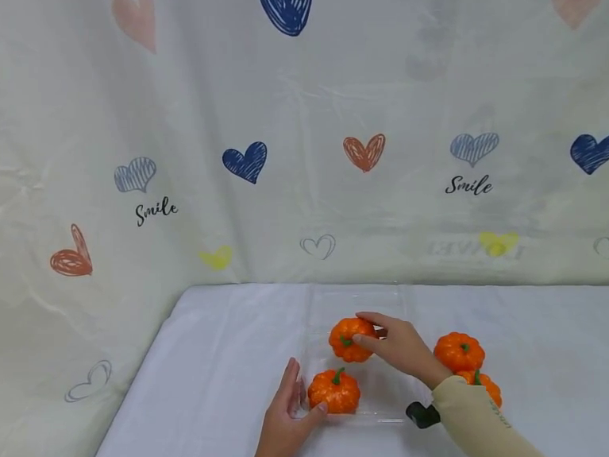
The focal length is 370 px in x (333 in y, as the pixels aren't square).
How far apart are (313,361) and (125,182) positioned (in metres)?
0.469

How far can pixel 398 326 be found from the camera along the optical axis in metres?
0.538

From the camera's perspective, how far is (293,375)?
0.583m

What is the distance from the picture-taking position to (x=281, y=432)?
0.513m

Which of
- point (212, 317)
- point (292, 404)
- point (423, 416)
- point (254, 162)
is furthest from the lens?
point (212, 317)

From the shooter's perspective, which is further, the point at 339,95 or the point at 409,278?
the point at 409,278

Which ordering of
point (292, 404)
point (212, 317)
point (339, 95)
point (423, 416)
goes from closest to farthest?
point (423, 416) < point (292, 404) < point (339, 95) < point (212, 317)

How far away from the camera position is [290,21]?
567mm

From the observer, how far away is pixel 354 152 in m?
0.679

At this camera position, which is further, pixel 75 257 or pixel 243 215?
pixel 243 215

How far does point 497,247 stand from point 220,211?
590 millimetres

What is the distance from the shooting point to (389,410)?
58.1 cm

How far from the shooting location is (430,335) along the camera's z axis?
2.329ft

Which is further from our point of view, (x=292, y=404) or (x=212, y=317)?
(x=212, y=317)

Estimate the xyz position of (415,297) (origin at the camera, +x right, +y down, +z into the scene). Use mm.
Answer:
(241, 167, 787)

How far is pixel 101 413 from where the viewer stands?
0.647m

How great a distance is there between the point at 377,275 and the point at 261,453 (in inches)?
19.25

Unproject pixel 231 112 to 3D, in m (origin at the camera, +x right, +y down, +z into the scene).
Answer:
(-0.118, -0.209, 0.635)

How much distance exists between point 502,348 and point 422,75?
1.807 ft

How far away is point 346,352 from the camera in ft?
1.938

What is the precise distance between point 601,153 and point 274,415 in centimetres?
71.6

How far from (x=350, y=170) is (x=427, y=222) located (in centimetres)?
21.0

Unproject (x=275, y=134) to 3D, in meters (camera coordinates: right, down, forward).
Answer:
(-0.050, -0.179, 0.668)
